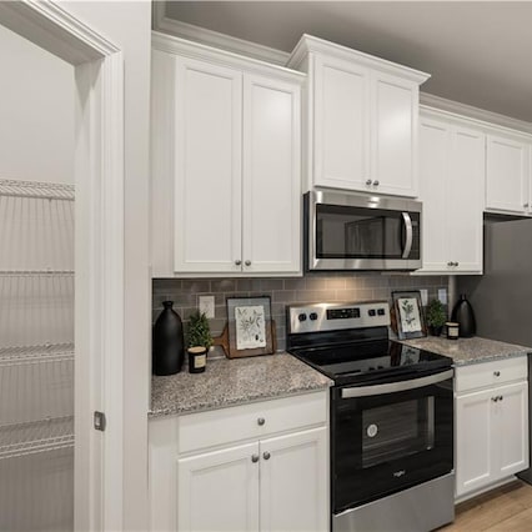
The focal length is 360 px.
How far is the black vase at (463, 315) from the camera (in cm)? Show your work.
Edges: (460, 294), (466, 337)
True size ≈ 31.9 cm
Size in the image = √((466 - 460)² + (337 - 294)²) = 43 px
Distance = focal length × true size / size in the image = 360 × 31.9 / 43 = 267.1 cm
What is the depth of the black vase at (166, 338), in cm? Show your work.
Edges: (168, 300), (168, 375)
True size ≈ 36.0 cm
Size in the image = 375 - 300 = 75 px
Distance = focal length × true size / size in the image = 360 × 36.0 / 75 = 172.8 cm
